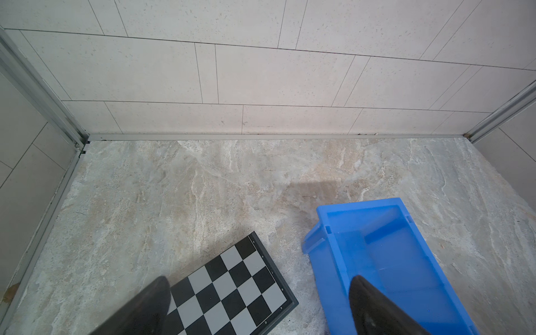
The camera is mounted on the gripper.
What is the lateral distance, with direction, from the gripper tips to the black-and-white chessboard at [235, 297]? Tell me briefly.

For the black-and-white chessboard: 0.039 m left.

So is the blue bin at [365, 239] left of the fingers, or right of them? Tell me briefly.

Right for the blue bin.

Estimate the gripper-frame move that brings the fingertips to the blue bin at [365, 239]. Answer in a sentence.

Move the gripper 0.207 m right, 0.196 m down and 0.216 m forward.

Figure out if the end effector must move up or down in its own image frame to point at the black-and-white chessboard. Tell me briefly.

Move the hand down.

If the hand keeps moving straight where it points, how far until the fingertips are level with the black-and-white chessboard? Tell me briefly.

0.101 m from the fingertips.

